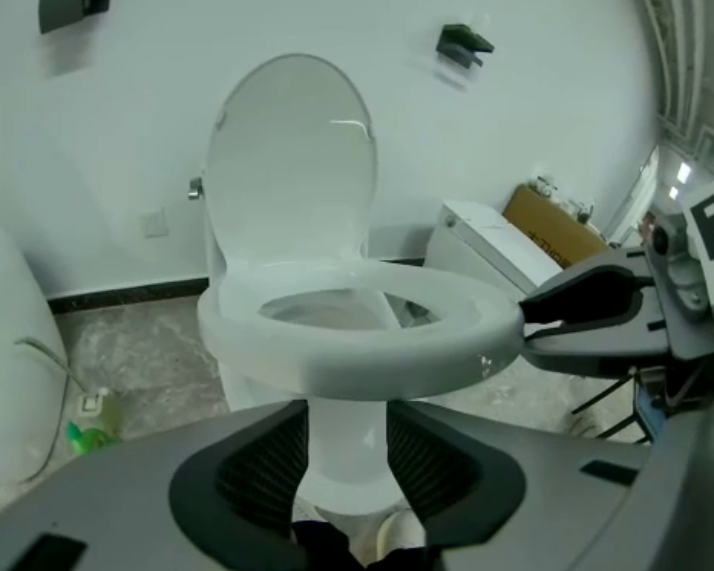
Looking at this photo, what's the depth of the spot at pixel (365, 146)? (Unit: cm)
44.3 cm.

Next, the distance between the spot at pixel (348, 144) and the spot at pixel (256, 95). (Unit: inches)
7.7 in.

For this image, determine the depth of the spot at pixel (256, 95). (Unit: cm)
30.9 cm.

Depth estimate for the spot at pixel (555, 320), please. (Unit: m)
0.158 m.

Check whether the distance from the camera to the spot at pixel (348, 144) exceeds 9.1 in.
Yes.

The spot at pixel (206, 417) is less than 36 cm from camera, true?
No.

